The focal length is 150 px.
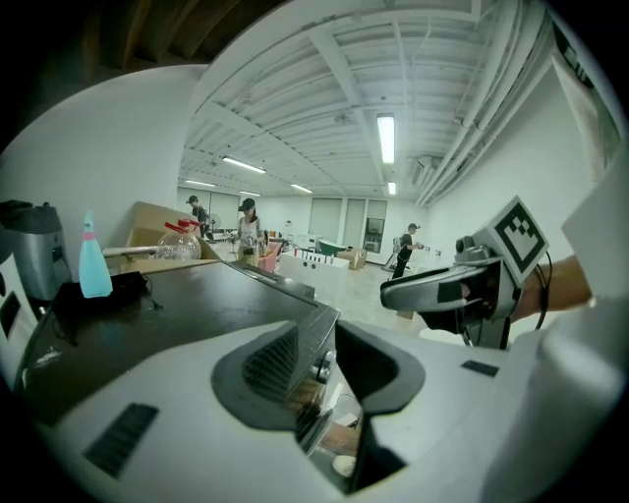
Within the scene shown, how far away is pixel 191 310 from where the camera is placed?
0.752 ft

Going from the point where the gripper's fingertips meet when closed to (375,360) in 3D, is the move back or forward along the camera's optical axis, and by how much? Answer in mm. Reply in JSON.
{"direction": "back", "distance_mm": 50}

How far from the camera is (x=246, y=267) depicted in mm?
1393

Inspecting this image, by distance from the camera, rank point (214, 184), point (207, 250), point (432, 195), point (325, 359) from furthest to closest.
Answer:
point (214, 184) → point (432, 195) → point (207, 250) → point (325, 359)

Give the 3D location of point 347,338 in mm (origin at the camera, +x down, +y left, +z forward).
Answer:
(57, -20, 84)

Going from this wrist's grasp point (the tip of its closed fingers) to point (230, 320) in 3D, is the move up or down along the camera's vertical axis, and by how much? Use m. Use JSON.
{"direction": "down", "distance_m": 0.080}

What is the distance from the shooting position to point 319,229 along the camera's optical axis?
5296 mm

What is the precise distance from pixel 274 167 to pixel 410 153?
3.467 m

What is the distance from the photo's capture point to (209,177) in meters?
4.387

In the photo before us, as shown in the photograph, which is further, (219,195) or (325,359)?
(219,195)

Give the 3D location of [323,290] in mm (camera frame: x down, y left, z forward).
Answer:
(897, -181, 3086)

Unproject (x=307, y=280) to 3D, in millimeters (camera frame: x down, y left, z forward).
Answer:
(705, 181, 3197)

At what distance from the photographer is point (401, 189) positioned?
419.7 centimetres

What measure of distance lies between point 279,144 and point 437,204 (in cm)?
449.9

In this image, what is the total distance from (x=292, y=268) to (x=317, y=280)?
2.119ft

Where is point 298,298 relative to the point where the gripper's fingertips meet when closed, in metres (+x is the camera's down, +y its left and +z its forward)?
(0.071, 0.050, 0.246)

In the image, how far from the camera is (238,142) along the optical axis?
2492 millimetres

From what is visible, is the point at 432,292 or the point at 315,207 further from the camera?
the point at 315,207

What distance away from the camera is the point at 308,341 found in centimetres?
21.7

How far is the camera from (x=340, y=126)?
1.886 m

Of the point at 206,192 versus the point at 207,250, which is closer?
the point at 207,250

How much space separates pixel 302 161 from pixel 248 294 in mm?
3715

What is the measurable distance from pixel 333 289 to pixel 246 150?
3.699m

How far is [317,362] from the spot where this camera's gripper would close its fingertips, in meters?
0.149

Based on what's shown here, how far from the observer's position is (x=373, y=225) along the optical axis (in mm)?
5038

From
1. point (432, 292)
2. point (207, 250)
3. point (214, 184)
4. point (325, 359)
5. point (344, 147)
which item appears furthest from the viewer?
point (214, 184)

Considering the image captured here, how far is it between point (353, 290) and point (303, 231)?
9.397 feet
